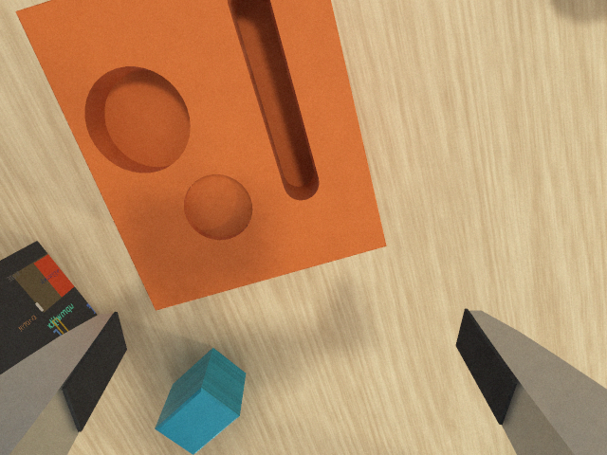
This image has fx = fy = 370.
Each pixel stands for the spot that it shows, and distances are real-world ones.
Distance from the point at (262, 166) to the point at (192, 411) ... 151 mm
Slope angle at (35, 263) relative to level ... 90°
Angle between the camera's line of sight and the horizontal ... 72°
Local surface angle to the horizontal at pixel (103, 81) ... 90°
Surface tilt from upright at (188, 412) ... 90°
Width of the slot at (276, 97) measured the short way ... 14 mm
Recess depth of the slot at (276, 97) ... 27 mm
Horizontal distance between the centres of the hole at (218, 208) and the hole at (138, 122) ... 42 mm
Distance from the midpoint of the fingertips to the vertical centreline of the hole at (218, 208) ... 38 mm
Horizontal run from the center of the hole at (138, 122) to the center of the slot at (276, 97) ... 51 mm
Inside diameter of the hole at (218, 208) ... 27 mm
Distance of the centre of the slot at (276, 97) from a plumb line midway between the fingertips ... 66 mm
